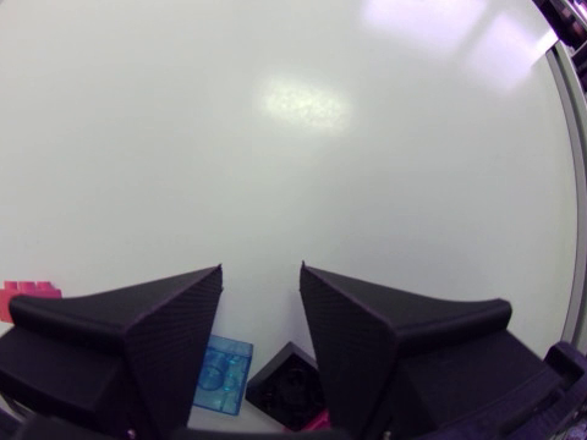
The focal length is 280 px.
**Checking: how far is the blue brick at pixel [223, 375] from my camera right now? Answer in a sentence.**
From where the picture was taken, the blue brick at pixel [223, 375] is about 4.1 inches away.

**I want to know how far the black brick at pixel [290, 385] is from the camera. Answer in a sentence.**
The camera is separated from the black brick at pixel [290, 385] by 4.1 inches.

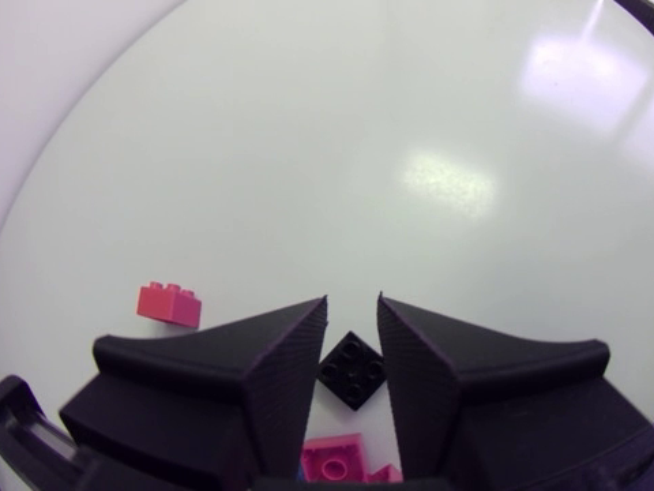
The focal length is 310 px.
**Checking: how far is the small black four-stud duplo brick at pixel [353, 368] from my camera right now? Answer in a sentence.**
From where the picture was taken, the small black four-stud duplo brick at pixel [353, 368] is about 5.9 inches away.

**I want to know how far the spot at pixel [461, 338] is from the camera. Answer in a sentence.**
The camera is separated from the spot at pixel [461, 338] by 2.5 inches.

